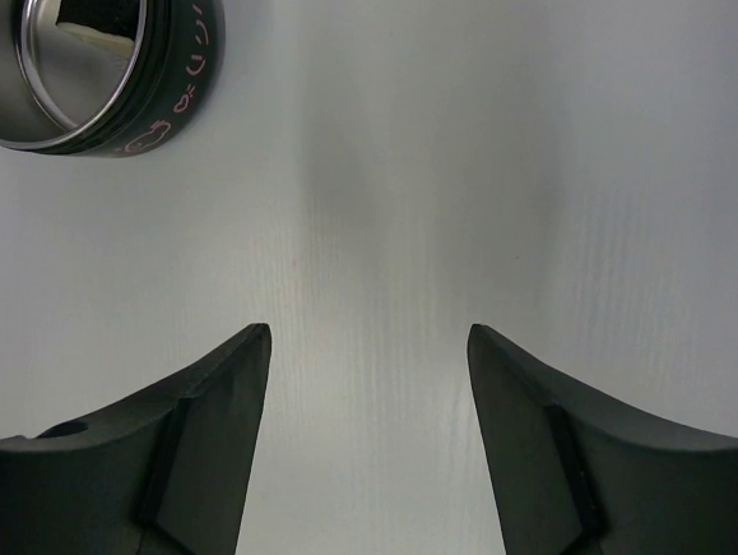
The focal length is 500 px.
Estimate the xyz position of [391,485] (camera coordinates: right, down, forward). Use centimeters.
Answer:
(1.2, 11.2, 26.9)

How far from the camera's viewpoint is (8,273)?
29.5 cm

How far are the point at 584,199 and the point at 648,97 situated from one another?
51 millimetres

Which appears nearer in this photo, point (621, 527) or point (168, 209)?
point (621, 527)

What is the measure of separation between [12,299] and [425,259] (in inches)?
9.73

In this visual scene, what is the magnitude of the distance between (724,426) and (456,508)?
5.34 inches

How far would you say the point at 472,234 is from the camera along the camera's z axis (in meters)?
0.239

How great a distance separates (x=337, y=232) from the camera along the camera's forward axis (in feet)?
0.826

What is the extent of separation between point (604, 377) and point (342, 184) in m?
0.158

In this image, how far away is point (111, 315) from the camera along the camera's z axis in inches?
11.24

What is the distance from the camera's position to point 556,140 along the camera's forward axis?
225 millimetres

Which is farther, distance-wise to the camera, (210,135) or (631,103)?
(210,135)

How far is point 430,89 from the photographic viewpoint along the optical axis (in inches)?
9.12

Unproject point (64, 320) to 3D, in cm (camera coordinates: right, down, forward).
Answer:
(-17.9, 2.5, 29.2)

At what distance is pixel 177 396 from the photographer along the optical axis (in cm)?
9.1

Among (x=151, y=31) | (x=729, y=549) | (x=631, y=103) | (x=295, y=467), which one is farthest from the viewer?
(x=295, y=467)

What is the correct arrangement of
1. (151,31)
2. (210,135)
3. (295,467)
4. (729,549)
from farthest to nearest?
1. (295,467)
2. (210,135)
3. (151,31)
4. (729,549)

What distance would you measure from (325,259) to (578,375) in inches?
5.38

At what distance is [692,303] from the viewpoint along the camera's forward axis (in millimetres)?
225

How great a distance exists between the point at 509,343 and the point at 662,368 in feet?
0.508

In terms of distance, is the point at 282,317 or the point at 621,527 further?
the point at 282,317

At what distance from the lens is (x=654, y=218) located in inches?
8.75

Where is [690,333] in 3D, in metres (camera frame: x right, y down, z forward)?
(0.149, 0.026, 0.228)
